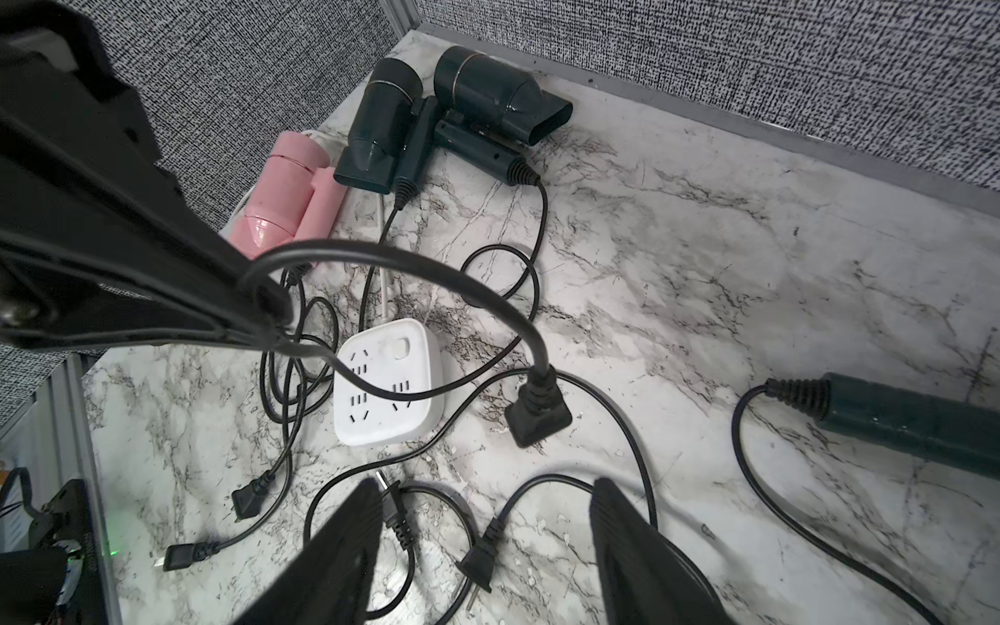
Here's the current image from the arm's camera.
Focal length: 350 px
Operator: If paint floods the photo upward from the bottom, does the white power strip seen at column 394, row 354 stay clear of it longer than the black plug seen at column 248, row 498?
Robot: yes
Operator: After applying np.flipud to the image, which would appear lower, the black plug seen at column 248, row 498 or the white power strip seen at column 394, row 354?
Robot: the white power strip
